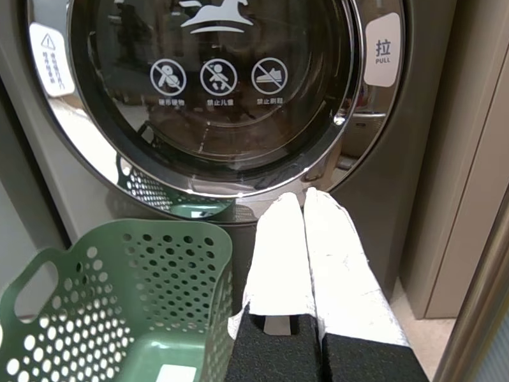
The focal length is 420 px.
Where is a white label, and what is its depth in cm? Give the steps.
Location: (46, 37)
Edges: (43, 26), (59, 95)
Size in pixels = √((59 - 43)² + (95 - 26)²) = 71 px
True size ≈ 9.3 cm
Distance from the camera = focal length · true size / size in pixels = 420 · 9.3 / 71 = 55.0 cm
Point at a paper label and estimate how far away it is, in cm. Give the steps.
Location: (384, 29)
Edges: (382, 86), (384, 16)
Size in pixels = √((384 - 382)² + (86 - 16)²) = 70 px
True size ≈ 9.3 cm
Distance from the camera = focal length · true size / size in pixels = 420 · 9.3 / 70 = 55.8 cm
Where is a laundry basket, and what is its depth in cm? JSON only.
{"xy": [106, 371], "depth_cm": 78.9}
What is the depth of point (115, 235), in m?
0.765
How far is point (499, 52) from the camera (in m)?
0.570
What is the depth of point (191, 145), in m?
0.676
